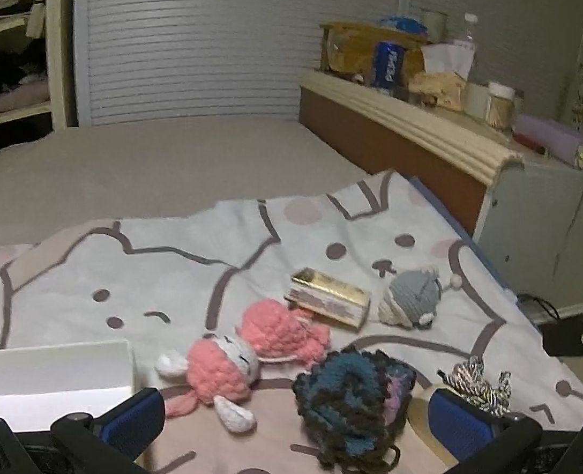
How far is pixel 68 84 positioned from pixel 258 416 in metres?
1.022

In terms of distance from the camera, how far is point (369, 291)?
0.369 m

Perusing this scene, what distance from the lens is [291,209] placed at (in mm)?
531

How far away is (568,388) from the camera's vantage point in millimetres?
279

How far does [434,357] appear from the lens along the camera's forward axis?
1.076ft

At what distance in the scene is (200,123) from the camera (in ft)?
3.269

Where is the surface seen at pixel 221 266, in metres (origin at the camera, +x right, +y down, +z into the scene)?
(-0.076, 0.032, 0.434)

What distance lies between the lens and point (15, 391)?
0.260 meters

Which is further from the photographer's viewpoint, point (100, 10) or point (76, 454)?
point (100, 10)

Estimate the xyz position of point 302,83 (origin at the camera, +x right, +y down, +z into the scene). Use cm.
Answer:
(2.8, -41.8, 103.3)

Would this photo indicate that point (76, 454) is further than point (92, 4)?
No

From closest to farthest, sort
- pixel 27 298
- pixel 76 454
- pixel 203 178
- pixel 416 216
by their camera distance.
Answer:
pixel 76 454, pixel 27 298, pixel 416 216, pixel 203 178

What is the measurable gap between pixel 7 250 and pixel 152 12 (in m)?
0.756

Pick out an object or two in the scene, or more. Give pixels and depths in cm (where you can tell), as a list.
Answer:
- gray knitted toy [410, 297]: 34.9 cm
- pink bunny [238, 355]: 28.1 cm
- gold box [330, 297]: 35.2 cm
- dark yarn ball [354, 404]: 23.3 cm
- twisted rope [480, 382]

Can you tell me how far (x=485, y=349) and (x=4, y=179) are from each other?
903mm

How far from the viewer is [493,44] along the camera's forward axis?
1145 mm

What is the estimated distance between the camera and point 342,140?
818 millimetres

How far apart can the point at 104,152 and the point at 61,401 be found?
663 mm
